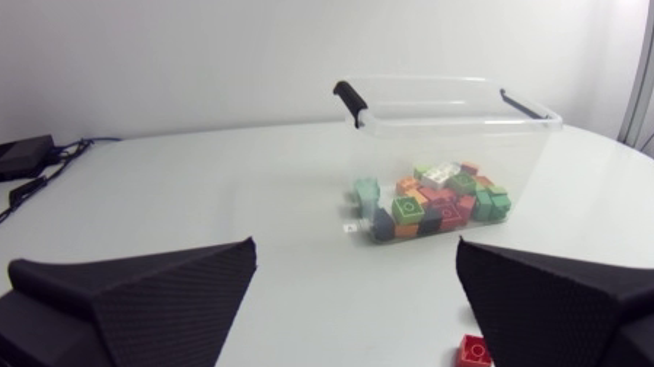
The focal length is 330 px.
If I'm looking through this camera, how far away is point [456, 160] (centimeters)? 36.2cm
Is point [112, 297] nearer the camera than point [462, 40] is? Yes
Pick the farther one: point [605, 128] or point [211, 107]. Point [605, 128]
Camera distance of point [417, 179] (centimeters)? 36.8cm
